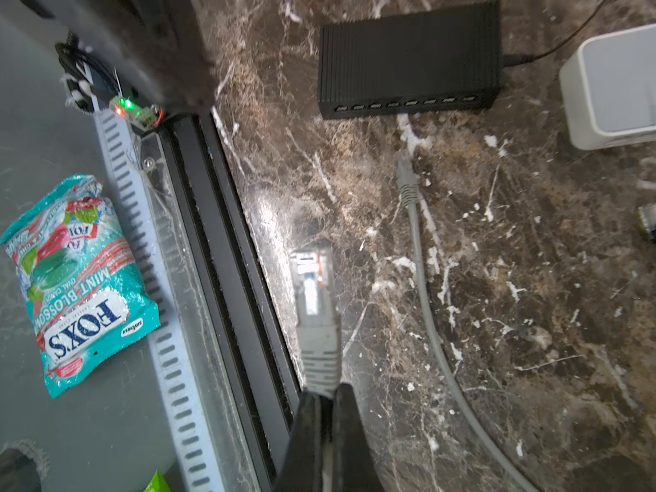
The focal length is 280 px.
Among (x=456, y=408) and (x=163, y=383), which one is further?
(x=163, y=383)

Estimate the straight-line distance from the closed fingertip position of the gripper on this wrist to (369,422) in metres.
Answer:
0.155

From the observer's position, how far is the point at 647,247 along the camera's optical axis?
0.194 meters

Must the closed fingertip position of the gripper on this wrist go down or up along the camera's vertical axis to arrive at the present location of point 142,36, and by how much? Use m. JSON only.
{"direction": "up", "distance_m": 0.093}

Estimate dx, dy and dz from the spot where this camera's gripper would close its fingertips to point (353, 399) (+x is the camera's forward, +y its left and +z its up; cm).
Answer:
(-0.9, -0.9, 0.5)

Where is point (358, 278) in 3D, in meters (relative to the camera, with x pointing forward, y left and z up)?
(0.233, -0.025, -0.026)

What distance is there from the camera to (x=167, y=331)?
260 millimetres

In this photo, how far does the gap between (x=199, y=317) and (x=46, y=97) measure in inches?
12.29

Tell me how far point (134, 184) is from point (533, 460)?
0.408m

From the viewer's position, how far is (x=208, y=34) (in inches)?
11.28

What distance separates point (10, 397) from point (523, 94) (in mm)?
560

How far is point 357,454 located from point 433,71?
0.236 meters

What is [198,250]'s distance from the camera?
0.264 meters

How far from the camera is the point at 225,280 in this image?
0.841 feet

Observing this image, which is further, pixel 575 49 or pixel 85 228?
pixel 85 228

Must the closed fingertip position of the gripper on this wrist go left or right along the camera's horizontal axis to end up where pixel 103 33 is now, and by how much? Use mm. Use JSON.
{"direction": "left", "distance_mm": 44}

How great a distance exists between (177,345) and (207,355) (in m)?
0.035

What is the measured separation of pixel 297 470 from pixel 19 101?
49.3 cm

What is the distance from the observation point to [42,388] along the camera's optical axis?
0.931 ft

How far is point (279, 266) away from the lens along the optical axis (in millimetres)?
248

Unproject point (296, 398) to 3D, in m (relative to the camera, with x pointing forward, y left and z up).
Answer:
(0.234, 0.027, -0.120)

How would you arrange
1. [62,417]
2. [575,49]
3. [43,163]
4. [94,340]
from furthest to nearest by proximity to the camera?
[43,163], [62,417], [94,340], [575,49]

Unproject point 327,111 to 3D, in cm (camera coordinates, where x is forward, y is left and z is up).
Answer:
(23.6, 0.0, 10.8)

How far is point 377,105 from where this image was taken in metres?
0.230

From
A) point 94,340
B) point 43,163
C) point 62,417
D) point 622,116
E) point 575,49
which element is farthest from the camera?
point 43,163

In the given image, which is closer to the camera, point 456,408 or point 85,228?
point 456,408

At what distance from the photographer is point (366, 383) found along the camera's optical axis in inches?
8.83
